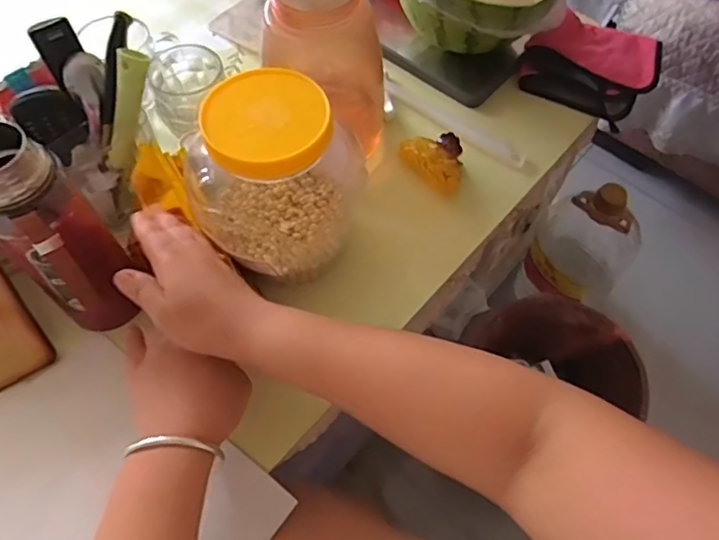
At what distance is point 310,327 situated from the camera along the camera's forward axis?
396 millimetres

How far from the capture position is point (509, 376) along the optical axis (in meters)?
0.350

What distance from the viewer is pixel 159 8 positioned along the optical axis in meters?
0.766

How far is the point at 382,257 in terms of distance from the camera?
0.583 m

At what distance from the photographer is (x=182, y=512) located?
0.379 m

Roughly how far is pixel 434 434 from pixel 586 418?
95 mm

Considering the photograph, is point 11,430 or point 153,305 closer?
point 153,305

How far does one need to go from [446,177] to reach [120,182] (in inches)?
12.61

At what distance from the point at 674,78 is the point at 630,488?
2.948 ft

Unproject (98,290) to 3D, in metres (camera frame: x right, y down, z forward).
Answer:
(-0.204, 0.014, 0.474)

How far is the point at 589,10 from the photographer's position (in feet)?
3.464

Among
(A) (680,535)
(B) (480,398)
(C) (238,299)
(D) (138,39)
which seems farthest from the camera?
(D) (138,39)

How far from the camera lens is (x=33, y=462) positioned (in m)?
0.501

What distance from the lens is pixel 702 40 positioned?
894 mm

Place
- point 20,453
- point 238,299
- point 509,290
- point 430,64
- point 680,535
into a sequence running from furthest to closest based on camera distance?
point 509,290 > point 430,64 > point 20,453 > point 238,299 > point 680,535

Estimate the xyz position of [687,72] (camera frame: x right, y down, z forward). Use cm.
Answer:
(56.9, -34.2, 92.3)

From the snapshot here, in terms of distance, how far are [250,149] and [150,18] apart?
18.27 inches

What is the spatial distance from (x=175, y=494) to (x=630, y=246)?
811 mm

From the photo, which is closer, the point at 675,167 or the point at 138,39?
the point at 138,39

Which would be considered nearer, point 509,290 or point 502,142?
point 502,142

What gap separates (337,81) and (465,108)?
0.169 meters

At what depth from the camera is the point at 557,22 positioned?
610mm

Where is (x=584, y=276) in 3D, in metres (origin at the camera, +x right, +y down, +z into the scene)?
(0.423, 0.009, 1.048)
